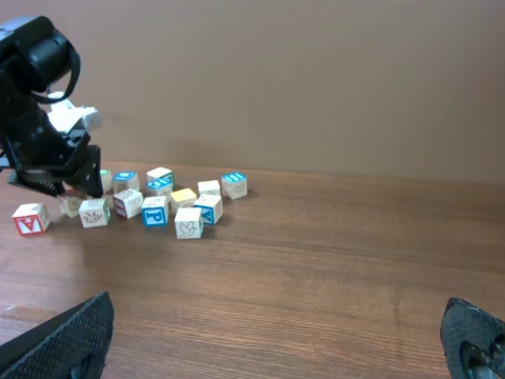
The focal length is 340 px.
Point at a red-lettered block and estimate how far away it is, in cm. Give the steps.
Location: (32, 217)
Endpoints: (29, 205), (33, 234)
Size in the image = sqrt((33 - 29)**2 + (234 - 205)**2) = 29 px
Real size ~ 3.9 cm
Distance from the camera = focal length * real size / size in the image = 340 * 3.9 / 29 = 45.7 cm
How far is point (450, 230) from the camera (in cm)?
45.8
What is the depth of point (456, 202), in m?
0.528
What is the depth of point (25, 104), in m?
0.360
